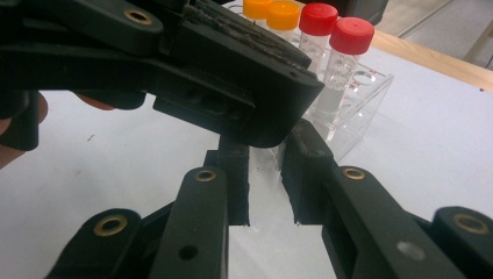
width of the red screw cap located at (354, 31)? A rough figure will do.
2 cm

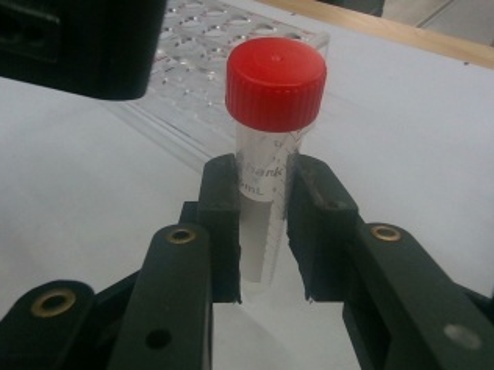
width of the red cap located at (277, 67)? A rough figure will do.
2 cm

